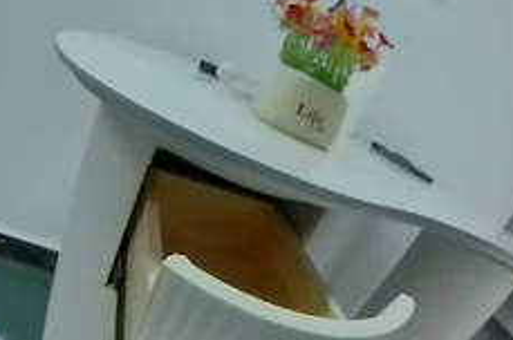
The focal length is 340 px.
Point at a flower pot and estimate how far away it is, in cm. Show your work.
Pixel: (296, 104)
Edges: (263, 87), (342, 126)
Size in pixels = sqrt((342 - 263)^2 + (126 - 87)^2) = 88 px
Actual size ≈ 11.6 cm
Distance = focal length * actual size / size in pixels = 340 * 11.6 / 88 = 44.8 cm
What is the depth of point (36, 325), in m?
0.784
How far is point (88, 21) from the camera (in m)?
0.688
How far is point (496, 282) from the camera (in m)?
0.644
